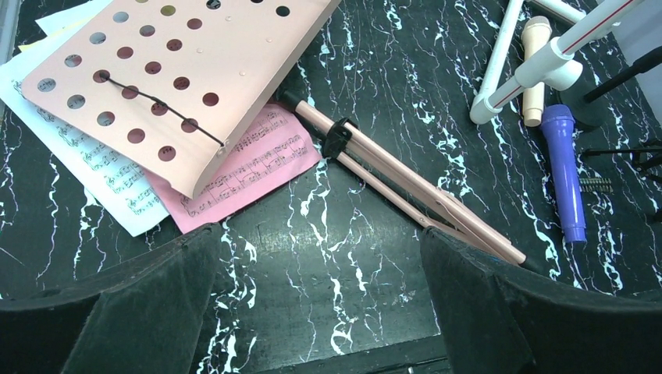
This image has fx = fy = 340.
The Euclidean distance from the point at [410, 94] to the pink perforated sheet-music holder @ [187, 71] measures 34.0 cm.
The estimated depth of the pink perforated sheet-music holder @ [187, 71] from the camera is 42.3 cm.
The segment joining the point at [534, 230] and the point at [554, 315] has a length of 53.8 cm.
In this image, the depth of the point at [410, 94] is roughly 55.4 cm.
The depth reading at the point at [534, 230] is 51.9 cm.
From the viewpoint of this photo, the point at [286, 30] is 45.4 cm away.
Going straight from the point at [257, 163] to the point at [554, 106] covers 50.7 cm.
